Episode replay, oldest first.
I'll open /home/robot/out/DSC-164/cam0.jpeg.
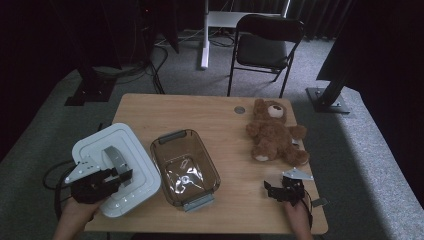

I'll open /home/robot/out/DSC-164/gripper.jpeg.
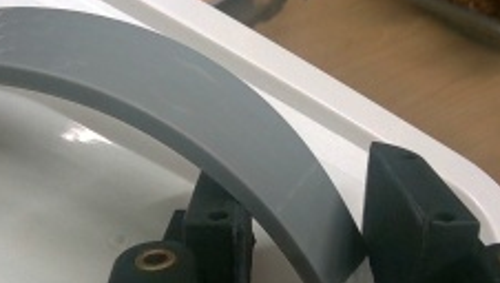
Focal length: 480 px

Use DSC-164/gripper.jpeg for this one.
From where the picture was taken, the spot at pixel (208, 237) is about eight centimetres away.
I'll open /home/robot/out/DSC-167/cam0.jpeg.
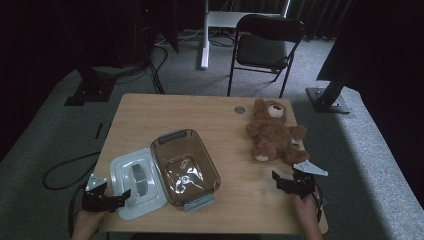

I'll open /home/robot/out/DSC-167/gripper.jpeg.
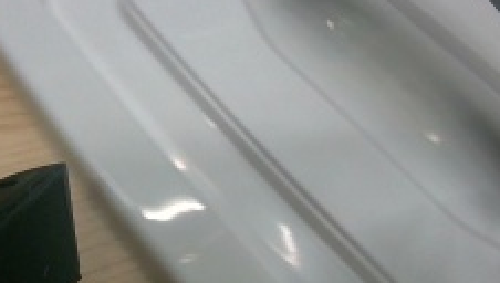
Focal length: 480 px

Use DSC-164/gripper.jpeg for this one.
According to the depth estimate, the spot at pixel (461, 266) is eight centimetres from the camera.
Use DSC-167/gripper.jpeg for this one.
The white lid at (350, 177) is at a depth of thirteen centimetres.
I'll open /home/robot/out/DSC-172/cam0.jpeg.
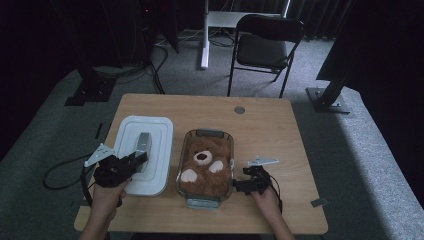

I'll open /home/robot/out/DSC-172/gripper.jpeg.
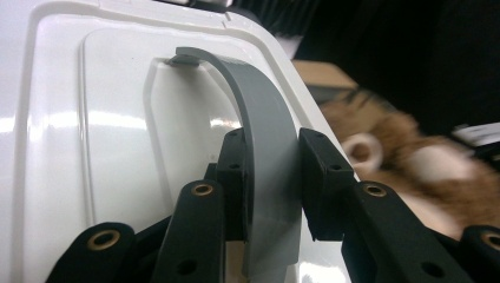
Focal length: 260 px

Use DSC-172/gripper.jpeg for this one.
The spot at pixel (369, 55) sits one hundred thirty-nine centimetres from the camera.
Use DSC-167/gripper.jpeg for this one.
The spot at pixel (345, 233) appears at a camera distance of thirteen centimetres.
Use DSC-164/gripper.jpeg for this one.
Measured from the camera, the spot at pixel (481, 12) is forty-nine centimetres away.
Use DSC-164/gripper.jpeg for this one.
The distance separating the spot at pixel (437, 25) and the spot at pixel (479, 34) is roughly five centimetres.
